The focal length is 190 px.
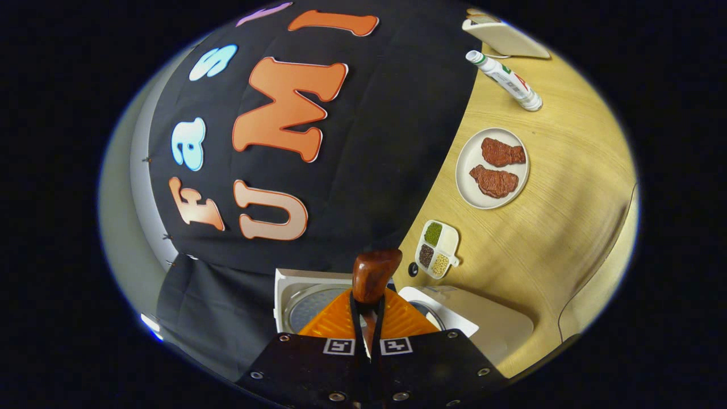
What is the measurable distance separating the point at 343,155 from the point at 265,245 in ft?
1.91

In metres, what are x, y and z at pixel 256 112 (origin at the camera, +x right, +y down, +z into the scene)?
(-0.336, -0.335, 0.420)

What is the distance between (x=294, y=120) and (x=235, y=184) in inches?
13.45

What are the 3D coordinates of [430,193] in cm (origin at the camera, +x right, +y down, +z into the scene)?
(23.5, -5.4, 61.4)

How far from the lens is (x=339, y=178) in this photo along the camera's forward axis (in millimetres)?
609

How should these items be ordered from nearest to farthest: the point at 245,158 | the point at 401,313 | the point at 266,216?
the point at 401,313
the point at 245,158
the point at 266,216

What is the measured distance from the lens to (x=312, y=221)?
70.3cm

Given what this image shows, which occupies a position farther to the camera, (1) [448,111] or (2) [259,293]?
(2) [259,293]

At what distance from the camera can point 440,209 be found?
54.4 centimetres

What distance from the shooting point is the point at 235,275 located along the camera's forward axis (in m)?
0.74

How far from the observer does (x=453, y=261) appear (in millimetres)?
397

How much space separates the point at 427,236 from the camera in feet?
1.78

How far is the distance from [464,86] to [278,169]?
752 millimetres

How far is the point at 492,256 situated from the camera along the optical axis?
1.020ft

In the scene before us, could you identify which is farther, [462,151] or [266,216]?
[266,216]

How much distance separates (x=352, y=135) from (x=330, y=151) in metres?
0.09

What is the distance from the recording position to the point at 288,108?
1.436 feet

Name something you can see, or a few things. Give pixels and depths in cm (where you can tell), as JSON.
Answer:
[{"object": "table", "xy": [567, 187]}, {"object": "spoon", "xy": [372, 272], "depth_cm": 10.3}, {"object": "toaster", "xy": [506, 37]}, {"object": "plate", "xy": [463, 182], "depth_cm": 42.3}, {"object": "small divided dish", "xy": [437, 257], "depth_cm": 46.9}, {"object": "bottle", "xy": [506, 79]}]
